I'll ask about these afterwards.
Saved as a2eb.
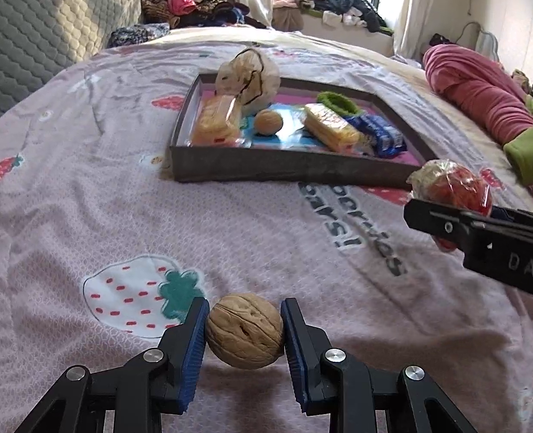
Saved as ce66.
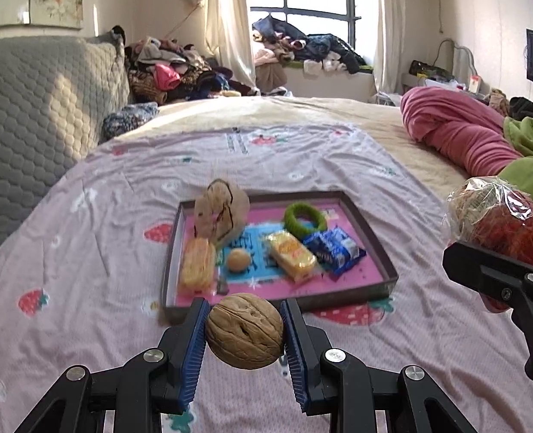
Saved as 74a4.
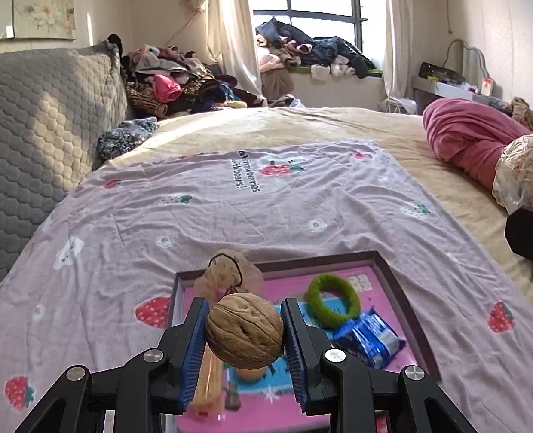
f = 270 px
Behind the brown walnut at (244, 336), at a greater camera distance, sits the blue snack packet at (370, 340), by 16.4 cm.
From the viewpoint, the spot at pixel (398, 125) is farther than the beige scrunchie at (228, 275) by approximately 85.1 cm.
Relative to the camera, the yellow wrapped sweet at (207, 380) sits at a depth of 22.6 cm.
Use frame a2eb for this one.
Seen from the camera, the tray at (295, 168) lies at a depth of 23.7 cm.
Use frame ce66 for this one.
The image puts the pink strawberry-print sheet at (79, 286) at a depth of 31.3 cm.
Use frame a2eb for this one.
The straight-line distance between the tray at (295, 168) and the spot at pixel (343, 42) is 285.7 cm.
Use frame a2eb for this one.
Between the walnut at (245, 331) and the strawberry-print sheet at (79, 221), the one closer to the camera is the walnut.
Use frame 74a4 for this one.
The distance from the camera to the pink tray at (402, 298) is 30.9 cm.
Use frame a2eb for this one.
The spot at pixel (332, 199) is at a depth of 23.5 cm.
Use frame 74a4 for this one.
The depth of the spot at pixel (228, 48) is 197.3 cm.
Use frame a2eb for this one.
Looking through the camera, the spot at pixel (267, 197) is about 22.4 cm away.
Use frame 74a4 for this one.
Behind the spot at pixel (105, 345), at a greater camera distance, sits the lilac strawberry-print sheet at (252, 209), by 24.2 cm.
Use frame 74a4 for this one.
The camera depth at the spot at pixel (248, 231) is 46.2 cm.
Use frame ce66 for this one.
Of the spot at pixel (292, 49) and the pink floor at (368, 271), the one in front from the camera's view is the pink floor at (368, 271).
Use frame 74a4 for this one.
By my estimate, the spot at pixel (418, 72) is 238.6 cm from the camera.
